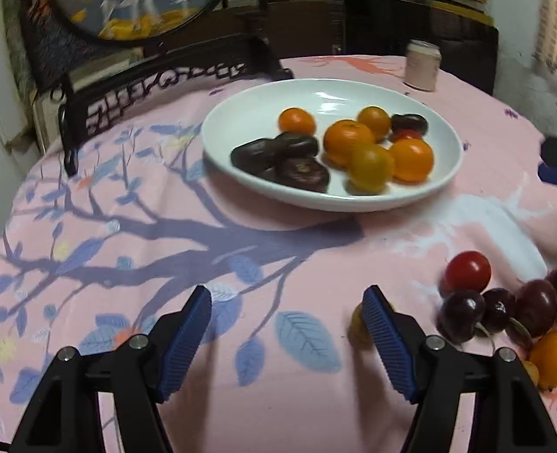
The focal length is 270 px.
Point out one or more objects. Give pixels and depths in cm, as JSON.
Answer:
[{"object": "red tomato", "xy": [467, 269], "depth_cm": 13.1}, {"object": "small yellow fruit", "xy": [356, 325], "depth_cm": 14.1}, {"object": "white oval plate", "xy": [241, 116], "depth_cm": 28.7}, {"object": "pink cloth", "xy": [286, 422], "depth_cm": 10.8}]

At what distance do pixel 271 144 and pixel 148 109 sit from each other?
1.043 ft

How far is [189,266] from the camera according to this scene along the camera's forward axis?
175 millimetres

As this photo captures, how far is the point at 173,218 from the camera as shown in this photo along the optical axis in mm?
208

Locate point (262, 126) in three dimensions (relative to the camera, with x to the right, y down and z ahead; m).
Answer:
(-0.019, -0.112, 0.287)

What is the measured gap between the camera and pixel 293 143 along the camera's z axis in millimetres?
210

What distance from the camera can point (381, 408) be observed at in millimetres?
107

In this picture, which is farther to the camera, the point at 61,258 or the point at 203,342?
the point at 61,258

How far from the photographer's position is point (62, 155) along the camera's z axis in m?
0.326

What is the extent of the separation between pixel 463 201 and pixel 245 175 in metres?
0.190

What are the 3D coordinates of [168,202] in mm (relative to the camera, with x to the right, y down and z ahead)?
(-97, -20, 222)

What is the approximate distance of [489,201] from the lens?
0.198 metres

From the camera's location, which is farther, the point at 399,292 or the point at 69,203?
the point at 69,203

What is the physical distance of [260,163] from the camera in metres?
0.188

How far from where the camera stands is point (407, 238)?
0.591 feet

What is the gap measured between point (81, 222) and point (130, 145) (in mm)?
134

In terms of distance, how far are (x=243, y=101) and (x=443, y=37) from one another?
6.110ft

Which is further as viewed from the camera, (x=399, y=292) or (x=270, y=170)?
(x=270, y=170)
